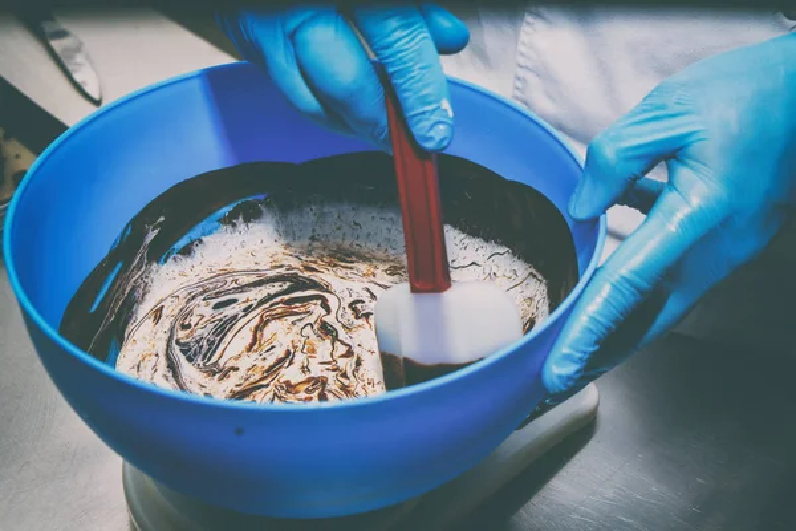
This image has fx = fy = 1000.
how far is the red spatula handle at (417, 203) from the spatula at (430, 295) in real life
around 45 millimeters
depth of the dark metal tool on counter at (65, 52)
around 666 millimeters
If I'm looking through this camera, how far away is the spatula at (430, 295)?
around 455 millimeters
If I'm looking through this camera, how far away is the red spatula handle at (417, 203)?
around 437 millimeters
